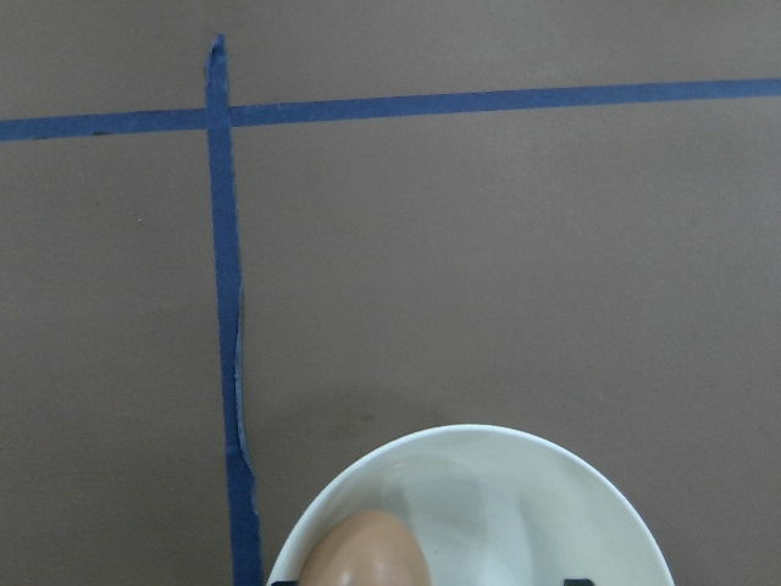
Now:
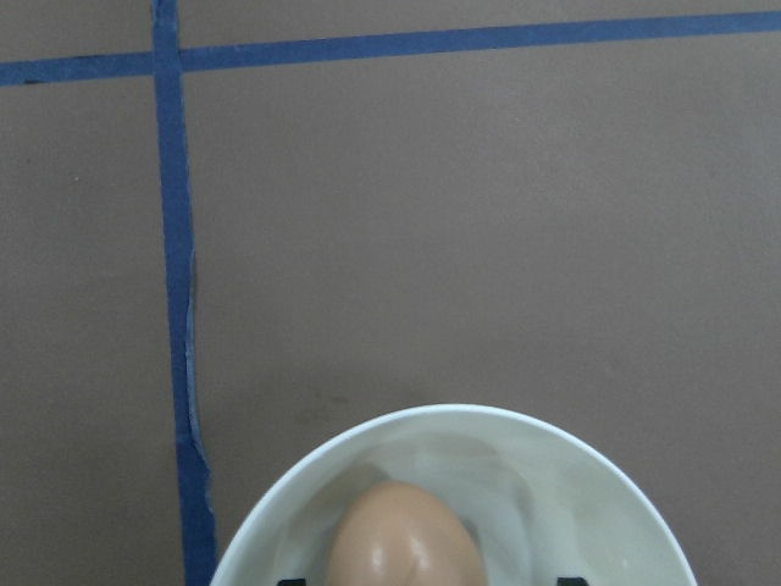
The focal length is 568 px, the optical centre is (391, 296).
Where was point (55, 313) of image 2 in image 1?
[121, 338]
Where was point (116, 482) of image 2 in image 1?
[174, 487]
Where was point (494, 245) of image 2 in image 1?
[503, 284]
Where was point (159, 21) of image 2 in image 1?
[211, 81]
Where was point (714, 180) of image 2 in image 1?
[694, 229]
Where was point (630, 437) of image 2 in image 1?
[619, 454]
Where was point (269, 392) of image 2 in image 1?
[306, 410]
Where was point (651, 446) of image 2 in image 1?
[637, 462]
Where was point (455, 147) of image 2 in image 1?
[469, 196]
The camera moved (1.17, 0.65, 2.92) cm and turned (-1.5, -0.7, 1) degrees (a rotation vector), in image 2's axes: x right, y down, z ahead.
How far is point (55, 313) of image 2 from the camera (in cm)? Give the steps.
In image 1: (121, 338)
Lens distortion: small
Without the rotation = (121, 338) rotated by (1.5, 0.7, -1) degrees = (131, 327)
Shift in x = 131 - 55 = 76 px
Pixels from centre = 131 - 391 = -260 px
Depth = (focal length * move right - pixels from centre * move ahead) / shift = (568 * 1.17 - (-260) * 2.92) / 76 = (664.56 - (-759.2)) / 76 = 1423.76 / 76 = 18.7 cm
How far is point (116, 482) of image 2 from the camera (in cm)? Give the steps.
In image 1: (174, 487)
Lens distortion: small
Without the rotation = (174, 487) rotated by (1.5, 0.7, -1) degrees = (187, 473)
Shift in x = 187 - 116 = 71 px
Pixels from centre = 187 - 391 = -204 px
Depth = (focal length * move right - pixels from centre * move ahead) / shift = (568 * 1.17 - (-204) * 2.92) / 71 = (664.56 - (-595.68)) / 71 = 1260.24 / 71 = 17.7 cm
